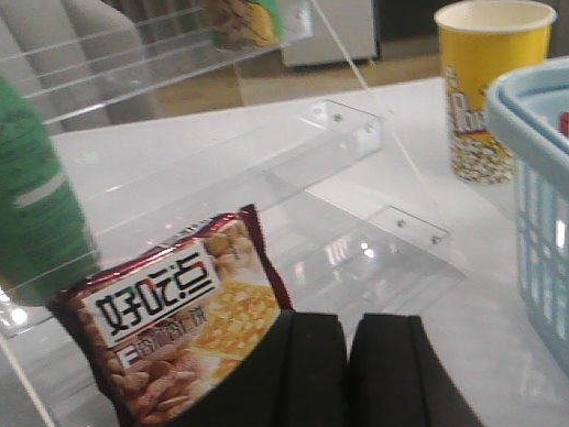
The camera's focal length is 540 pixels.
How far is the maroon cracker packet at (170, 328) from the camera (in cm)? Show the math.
Physical size ≈ 13.7 cm
Edges: (92, 368), (279, 275)
Apparent size = √((279 − 92)² + (368 − 275)²) = 209 px
Depth = focal length × physical size / apparent size = 540 × 13.7 / 209 = 35.4 cm
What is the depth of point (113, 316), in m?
0.328
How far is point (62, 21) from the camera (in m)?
1.411
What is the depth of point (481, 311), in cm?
46.0
